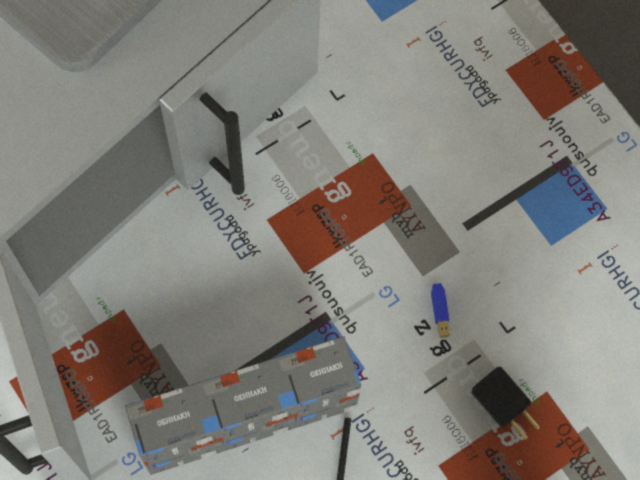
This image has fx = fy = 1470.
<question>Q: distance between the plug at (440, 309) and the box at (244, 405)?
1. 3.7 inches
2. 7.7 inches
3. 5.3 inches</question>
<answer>2</answer>
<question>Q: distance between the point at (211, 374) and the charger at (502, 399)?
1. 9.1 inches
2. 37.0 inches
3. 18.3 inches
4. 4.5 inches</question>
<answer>1</answer>
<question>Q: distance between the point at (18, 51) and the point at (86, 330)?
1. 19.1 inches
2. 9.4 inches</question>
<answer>2</answer>
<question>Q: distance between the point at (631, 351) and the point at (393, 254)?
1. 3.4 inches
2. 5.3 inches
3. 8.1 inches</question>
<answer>3</answer>
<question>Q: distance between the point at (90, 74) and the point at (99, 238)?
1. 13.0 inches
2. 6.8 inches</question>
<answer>2</answer>
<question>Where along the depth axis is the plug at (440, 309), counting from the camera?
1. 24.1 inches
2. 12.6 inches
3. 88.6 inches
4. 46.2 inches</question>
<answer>4</answer>
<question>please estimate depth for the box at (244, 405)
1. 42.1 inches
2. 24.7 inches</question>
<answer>1</answer>
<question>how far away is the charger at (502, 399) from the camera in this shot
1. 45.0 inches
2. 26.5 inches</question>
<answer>1</answer>
